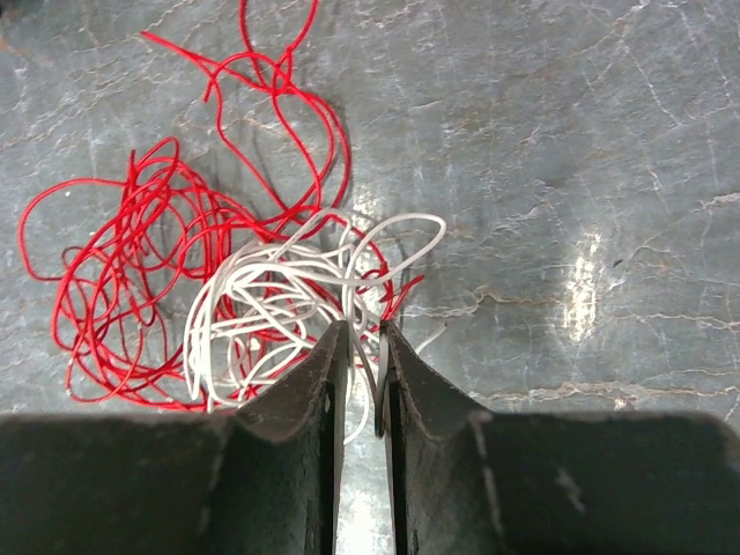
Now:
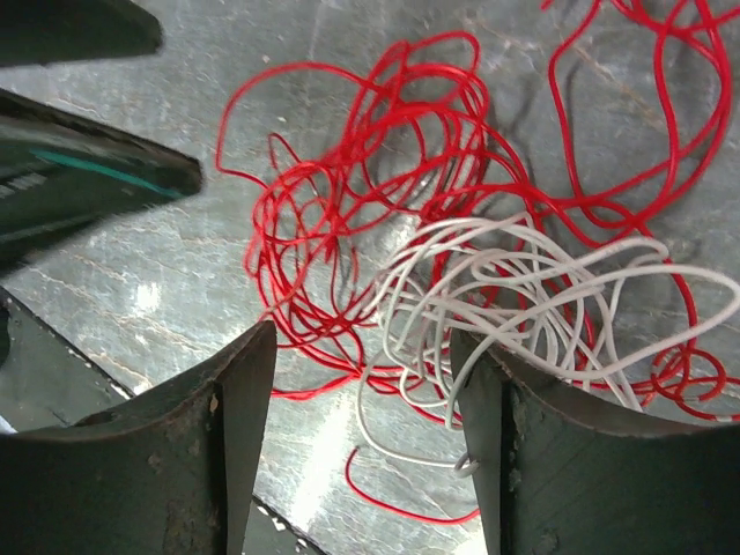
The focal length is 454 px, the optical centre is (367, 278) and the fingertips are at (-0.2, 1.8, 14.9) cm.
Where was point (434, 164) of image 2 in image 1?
[193, 228]
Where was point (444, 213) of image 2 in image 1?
[213, 260]
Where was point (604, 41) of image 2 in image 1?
[260, 110]
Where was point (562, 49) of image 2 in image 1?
[241, 123]
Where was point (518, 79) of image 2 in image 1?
[224, 151]
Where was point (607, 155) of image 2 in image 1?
[292, 180]
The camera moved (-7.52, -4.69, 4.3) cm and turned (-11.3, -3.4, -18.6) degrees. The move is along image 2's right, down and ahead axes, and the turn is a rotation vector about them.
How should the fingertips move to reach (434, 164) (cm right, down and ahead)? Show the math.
Same point in image 1: (193, 228)
Lens distortion: small
With the camera's turn undone = (193, 228) rotated by (11.3, 3.4, 18.6) degrees = (255, 86)
Parallax in x = 255 − 434 = -179 px
Pixels from centre = 255 − 367 = -112 px
Depth = (focal length × move right − pixels from centre × move ahead) / parallax = (454 × (-7.52) − (-112) × 4.3) / (-179) = (-3414.08 − (-481.6)) / (-179) = -2932.48 / (-179) = 16.4 cm
Right of the camera = (x − centre x) × depth / focal length = (434 − 367) × 16.4 / 454 = 2.4 cm
Down from the camera = (y − centre y) × depth / focal length = (164 − 278) × 16.4 / 454 = -4.1 cm
Offset = (right, down, depth) − fingertips = (2.4, -4.1, 16.4) − (-0.2, 1.8, 14.9) = (2.6, -5.9, 1.5) cm
Would the fingertips close on that exact spot? no
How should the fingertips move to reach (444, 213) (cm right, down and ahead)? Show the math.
Same point in image 1: (213, 260)
Lens distortion: small
With the camera's turn undone = (213, 260) rotated by (11.3, 3.4, 18.6) degrees = (265, 126)
Parallax in x = 265 − 444 = -179 px
Pixels from centre = 265 − 367 = -102 px
Depth = (focal length × move right − pixels from centre × move ahead) / parallax = (454 × (-7.52) − (-102) × 4.3) / (-179) = (-3414.08 − (-438.6)) / (-179) = -2975.48 / (-179) = 16.6 cm
Right of the camera = (x − centre x) × depth / focal length = (444 − 367) × 16.6 / 454 = 2.8 cm
Down from the camera = (y − centre y) × depth / focal length = (213 − 278) × 16.6 / 454 = -2.4 cm
Offset = (right, down, depth) − fingertips = (2.8, -2.4, 16.6) − (-0.2, 1.8, 14.9) = (3.0, -4.2, 1.7) cm
Would the fingertips close on that exact spot? no
